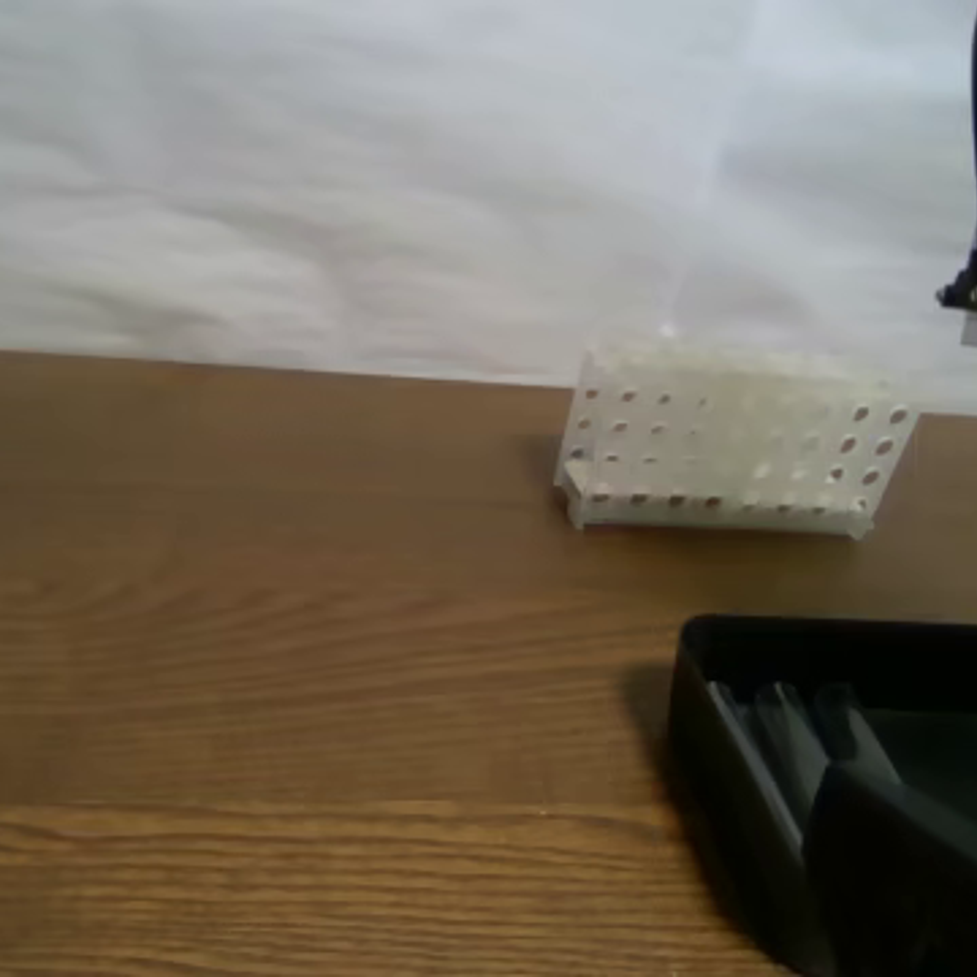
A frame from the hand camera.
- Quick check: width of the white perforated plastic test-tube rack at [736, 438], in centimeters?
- 10cm
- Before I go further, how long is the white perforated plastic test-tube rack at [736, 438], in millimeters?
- 187mm
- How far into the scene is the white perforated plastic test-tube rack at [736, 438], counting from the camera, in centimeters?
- 48cm
